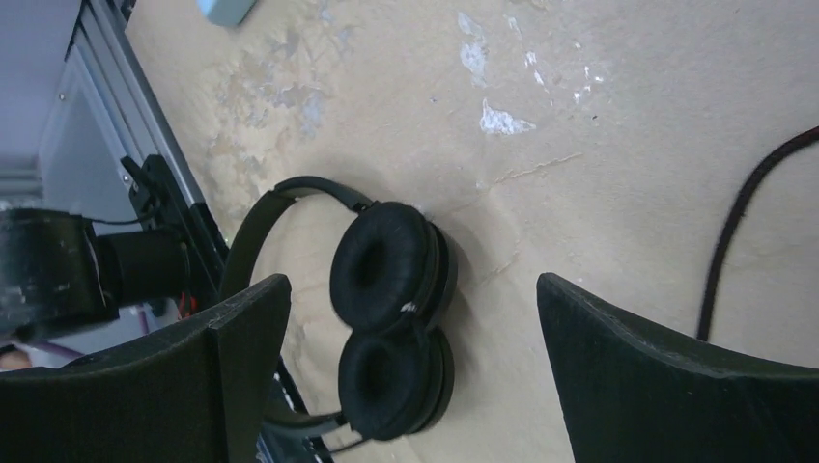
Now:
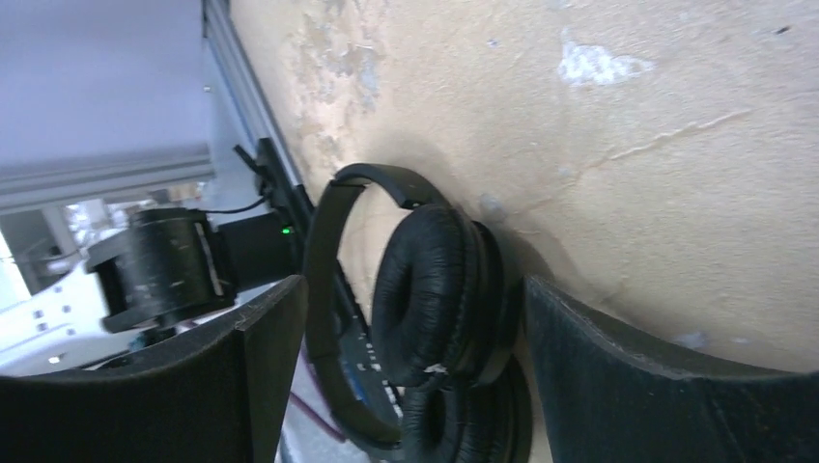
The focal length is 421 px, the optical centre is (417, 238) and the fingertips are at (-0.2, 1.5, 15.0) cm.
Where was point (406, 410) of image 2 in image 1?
[348, 373]
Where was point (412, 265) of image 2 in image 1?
[379, 245]
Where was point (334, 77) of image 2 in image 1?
[270, 107]
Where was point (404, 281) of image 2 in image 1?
[364, 260]
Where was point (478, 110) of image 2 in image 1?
[416, 143]
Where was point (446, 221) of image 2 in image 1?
[410, 211]
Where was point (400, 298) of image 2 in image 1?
[361, 272]
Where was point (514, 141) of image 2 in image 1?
[443, 165]
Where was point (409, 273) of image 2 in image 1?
[375, 252]
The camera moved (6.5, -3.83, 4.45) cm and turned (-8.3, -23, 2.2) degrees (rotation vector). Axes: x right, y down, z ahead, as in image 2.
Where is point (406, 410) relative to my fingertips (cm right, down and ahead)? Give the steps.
In image 1: (348, 373)
Lens distortion: small
Corrected for the turn = (348, 373) rotated by (8.3, 23, -2.2) degrees = (523, 309)
Parallax in x = 523 − 406 = 117 px
Pixels from centre = 523 − 417 = 106 px
Depth = (focal length × move right − pixels from centre × move ahead) / parallax = (421 × 6.5 − 106 × 4.45) / 117 = (2736.5 − 471.7) / 117 = 2264.8 / 117 = 19.4 cm
Right of the camera = (x − centre x) × depth / focal length = (406 − 417) × 19.4 / 421 = -0.5 cm
Down from the camera = (y − centre y) × depth / focal length = (410 − 238) × 19.4 / 421 = 7.9 cm
Offset = (right, down, depth) − fingertips = (-0.5, 7.9, 19.4) − (-0.2, 1.5, 15.0) = (-0.3, 6.4, 4.4) cm
Between the fingers? no
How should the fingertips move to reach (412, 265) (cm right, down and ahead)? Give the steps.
In image 1: (379, 245)
Lens distortion: small
Corrected for the turn = (379, 245) rotated by (8.3, 23, -2.2) degrees = (552, 180)
Parallax in x = 552 − 412 = 140 px
Pixels from centre = 552 − 417 = 135 px
Depth = (focal length × move right − pixels from centre × move ahead) / parallax = (421 × 6.5 − 135 × 4.45) / 140 = (2736.5 − 600.75) / 140 = 2135.75 / 140 = 15.3 cm
Right of the camera = (x − centre x) × depth / focal length = (412 − 417) × 15.3 / 421 = -0.2 cm
Down from the camera = (y − centre y) × depth / focal length = (265 − 238) × 15.3 / 421 = 1.0 cm
Offset = (right, down, depth) − fingertips = (-0.2, 1.0, 15.3) − (-0.2, 1.5, 15.0) = (0.0, -0.5, 0.3) cm
Between the fingers? maybe
